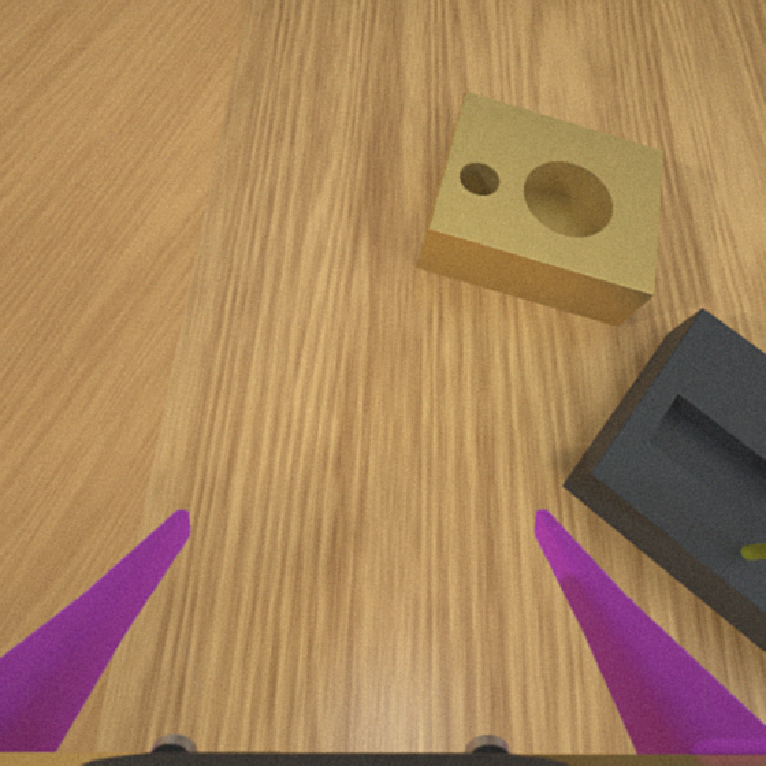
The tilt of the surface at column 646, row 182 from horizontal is 0°.
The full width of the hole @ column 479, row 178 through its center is 1.9 cm.
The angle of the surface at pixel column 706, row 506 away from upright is 90°.
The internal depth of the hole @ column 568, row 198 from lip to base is 2.0 cm.
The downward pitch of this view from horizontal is 67°.
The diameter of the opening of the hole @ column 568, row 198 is 4.3 cm.
